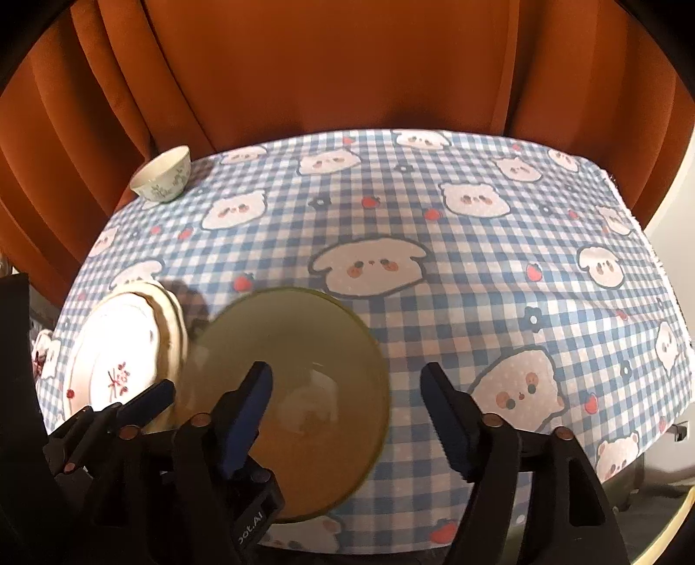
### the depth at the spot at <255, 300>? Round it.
~15 cm

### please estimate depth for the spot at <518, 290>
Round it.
~24 cm

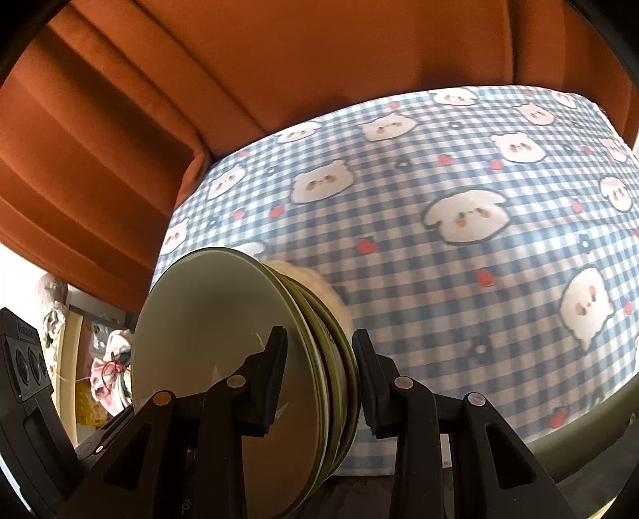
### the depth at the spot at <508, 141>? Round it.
~26 cm

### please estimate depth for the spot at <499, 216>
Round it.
~23 cm

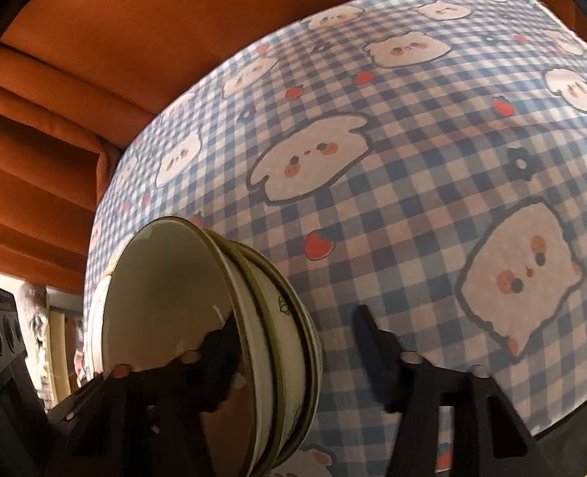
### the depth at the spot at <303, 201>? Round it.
~19 cm

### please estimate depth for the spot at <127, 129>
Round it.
~42 cm

